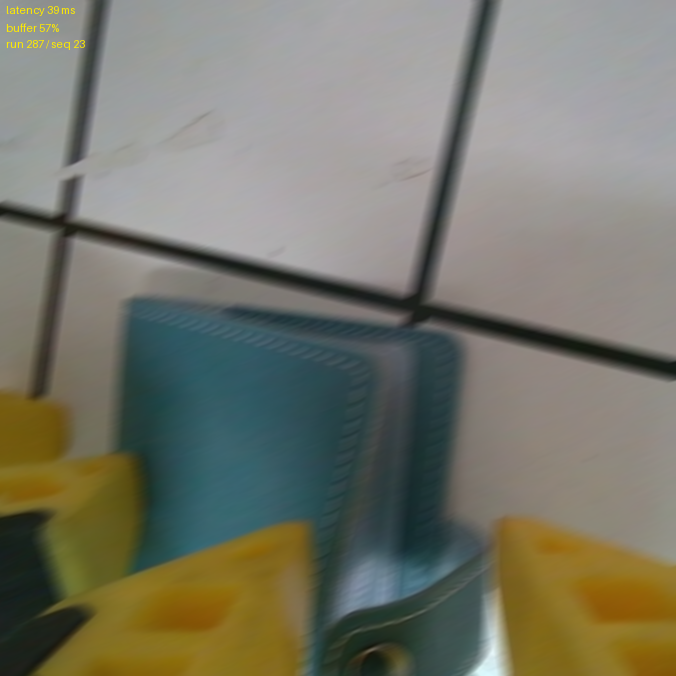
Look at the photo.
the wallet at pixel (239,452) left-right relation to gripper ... Left
